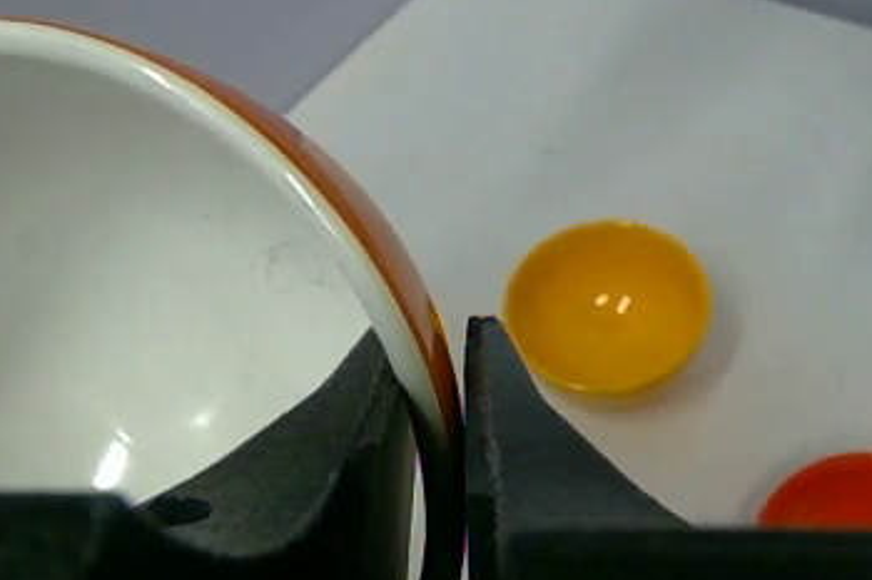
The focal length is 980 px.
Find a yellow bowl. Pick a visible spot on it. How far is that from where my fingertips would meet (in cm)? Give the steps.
Where the fingertips would meet: pixel (445, 336), depth ≈ 14.9 cm
Yellow bowl: pixel (606, 302), depth ≈ 57.0 cm
Ahead = object depth - fingertip depth = 57.0 - 14.9 = 42.1 cm
Right of the fingertips ≈ 7.7 cm
Down from the fingertips ≈ 3.0 cm
Distance = √(ahead² + right² + down²) = √(42.1² + 7.7² + 3.0²) = 42.9 cm
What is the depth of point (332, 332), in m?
0.163
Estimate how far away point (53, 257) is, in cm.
16.6
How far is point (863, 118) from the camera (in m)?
0.658
